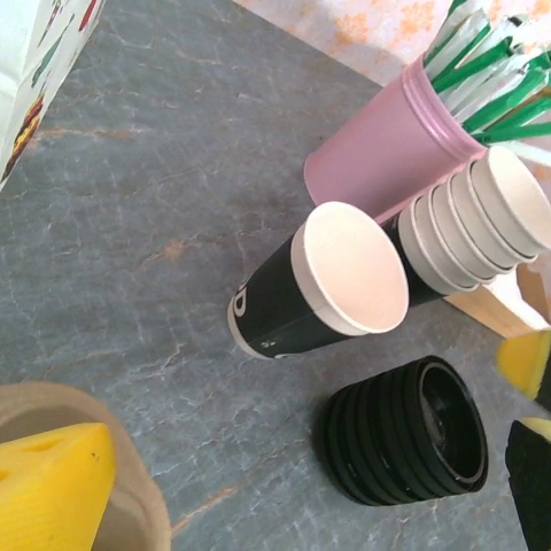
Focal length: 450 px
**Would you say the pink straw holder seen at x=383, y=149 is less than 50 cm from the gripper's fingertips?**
yes

